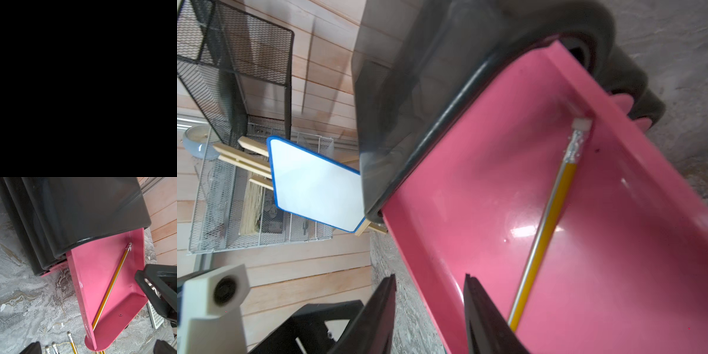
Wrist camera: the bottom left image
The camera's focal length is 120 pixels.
wrist view, how much up or down to line the jaws with the pink drawer near (96, 264)? I need it in cm.
up 1.4
Along the gripper's pointing direction, how far is the fingertip plane from the pink drawer near (96, 264)? I need it in cm. Leave out the unit.
12.8
